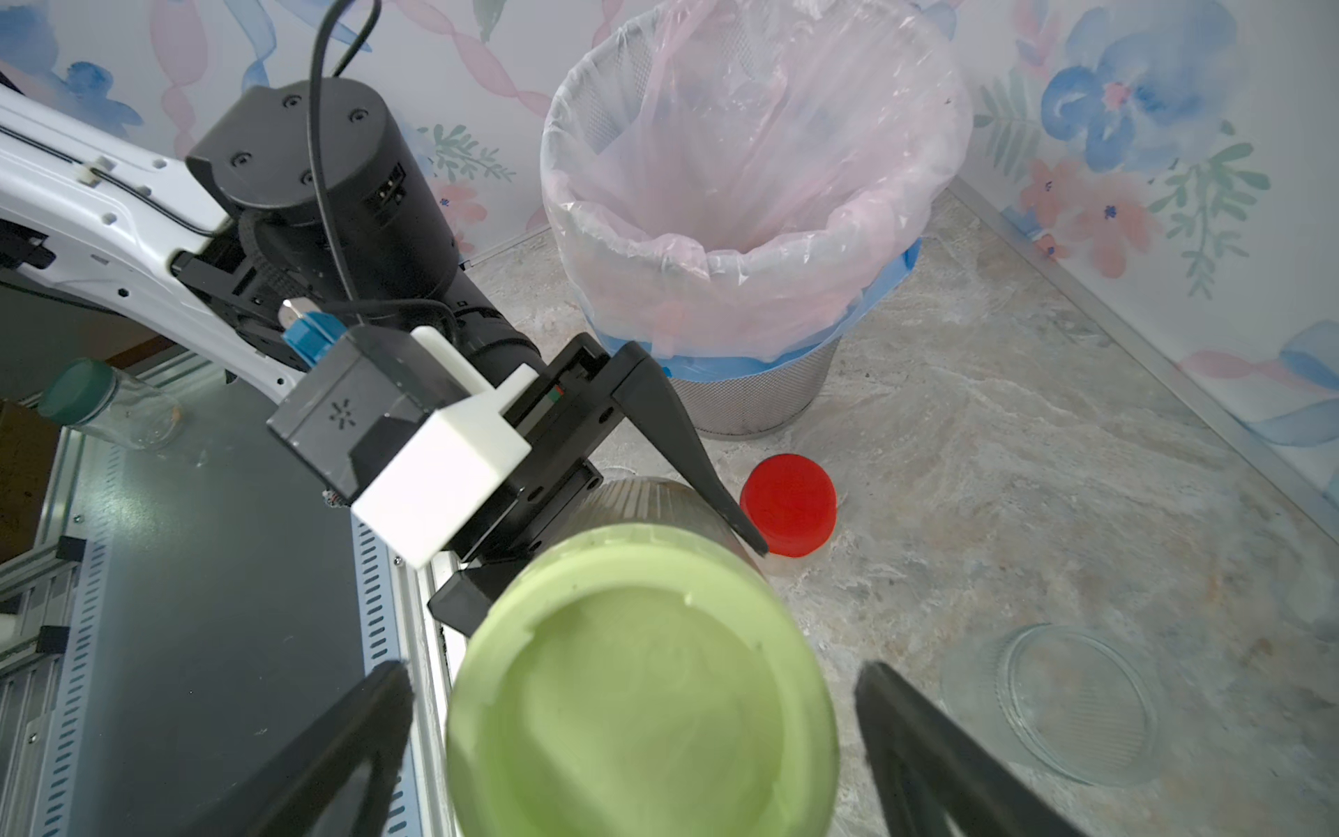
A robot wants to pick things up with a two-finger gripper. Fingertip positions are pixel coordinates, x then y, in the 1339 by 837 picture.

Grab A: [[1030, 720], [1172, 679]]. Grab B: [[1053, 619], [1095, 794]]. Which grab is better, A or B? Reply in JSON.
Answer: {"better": "B", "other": "finger_hits_object"}

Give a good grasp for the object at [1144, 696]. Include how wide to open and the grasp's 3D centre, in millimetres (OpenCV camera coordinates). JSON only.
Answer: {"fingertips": [[1034, 617], [1075, 792]], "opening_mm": 90, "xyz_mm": [262, 165, 296]}

